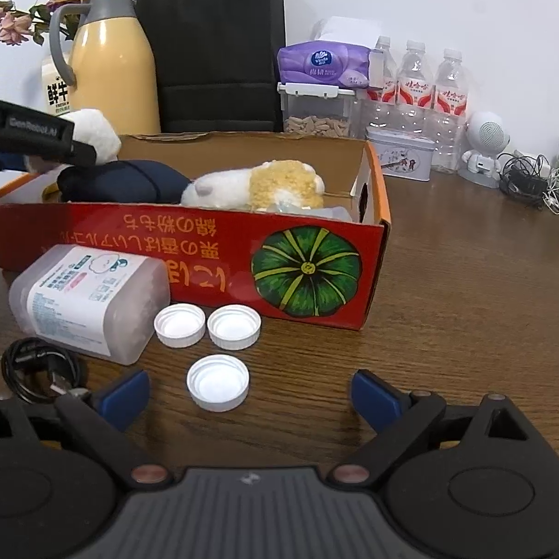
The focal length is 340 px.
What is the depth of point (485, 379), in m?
0.163
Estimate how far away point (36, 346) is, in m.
0.166
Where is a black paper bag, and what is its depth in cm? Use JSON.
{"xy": [216, 30], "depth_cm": 42.0}
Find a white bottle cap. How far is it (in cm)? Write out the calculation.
Position in the image: (218, 378)
Edge pixels: (186, 383), (248, 383)
Apparent span = 248 − 186 = 62 px
True span ≈ 3.0 cm
Distance from the camera = focal length × true span / apparent span = 340 × 3.0 / 62 = 16.5 cm
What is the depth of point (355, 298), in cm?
18.4
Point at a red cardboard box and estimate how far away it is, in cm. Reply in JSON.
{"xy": [298, 268], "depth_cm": 18.2}
